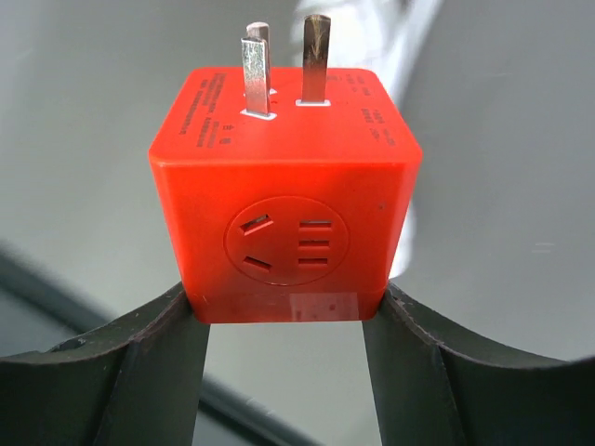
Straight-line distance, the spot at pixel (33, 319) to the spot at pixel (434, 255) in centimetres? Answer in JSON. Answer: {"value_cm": 33}
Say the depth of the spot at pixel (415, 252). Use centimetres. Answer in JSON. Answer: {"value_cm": 25}
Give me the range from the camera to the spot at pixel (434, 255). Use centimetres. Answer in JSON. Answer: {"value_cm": 25}
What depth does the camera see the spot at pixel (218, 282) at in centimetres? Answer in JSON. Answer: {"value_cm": 10}
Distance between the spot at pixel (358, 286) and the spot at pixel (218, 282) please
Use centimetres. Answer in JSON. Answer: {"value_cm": 4}
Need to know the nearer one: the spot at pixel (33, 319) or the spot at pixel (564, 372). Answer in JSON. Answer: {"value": "spot at pixel (564, 372)"}
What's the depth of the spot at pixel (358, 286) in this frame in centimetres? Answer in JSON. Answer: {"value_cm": 10}
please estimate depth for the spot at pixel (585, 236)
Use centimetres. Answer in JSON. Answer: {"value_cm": 23}
